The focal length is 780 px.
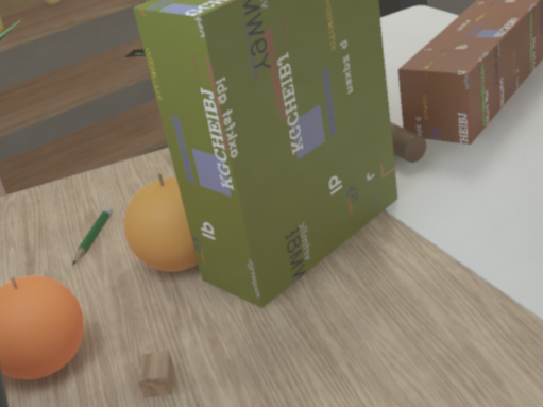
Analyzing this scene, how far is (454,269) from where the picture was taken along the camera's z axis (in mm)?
567

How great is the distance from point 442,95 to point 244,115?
27.4 cm

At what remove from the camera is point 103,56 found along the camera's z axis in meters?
2.073

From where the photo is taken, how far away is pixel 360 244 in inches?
24.10

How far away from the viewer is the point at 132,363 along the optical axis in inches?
20.99

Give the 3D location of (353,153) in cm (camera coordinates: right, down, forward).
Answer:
(6.2, -3.8, 59.4)

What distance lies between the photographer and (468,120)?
2.316 ft

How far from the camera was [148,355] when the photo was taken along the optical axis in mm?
512

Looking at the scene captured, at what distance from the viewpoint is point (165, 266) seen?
59.6 cm

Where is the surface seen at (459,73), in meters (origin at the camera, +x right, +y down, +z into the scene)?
(0.165, -0.114, 0.687)

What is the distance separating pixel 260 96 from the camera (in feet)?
1.653

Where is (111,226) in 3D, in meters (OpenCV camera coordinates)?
(-0.146, 0.021, 0.699)

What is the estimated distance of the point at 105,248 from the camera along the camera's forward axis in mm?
669
